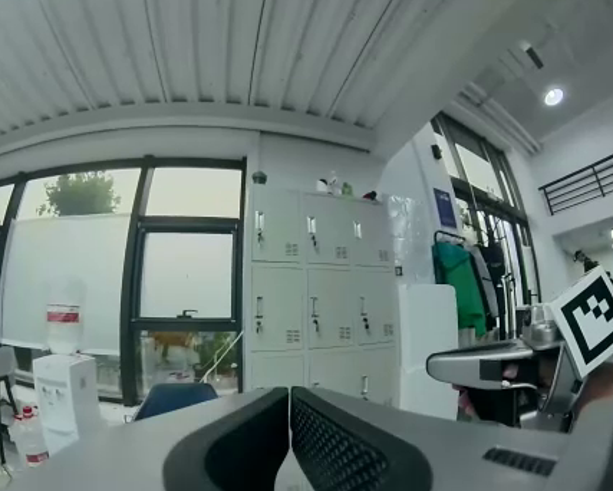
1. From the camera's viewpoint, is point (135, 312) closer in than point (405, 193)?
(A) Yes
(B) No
(A)
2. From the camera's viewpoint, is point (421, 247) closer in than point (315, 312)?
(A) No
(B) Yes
(A)
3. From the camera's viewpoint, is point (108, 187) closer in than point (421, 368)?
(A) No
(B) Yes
(A)
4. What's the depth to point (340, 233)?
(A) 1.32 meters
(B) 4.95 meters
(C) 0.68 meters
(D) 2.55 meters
(A)
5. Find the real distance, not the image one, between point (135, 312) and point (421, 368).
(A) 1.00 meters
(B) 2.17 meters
(B)
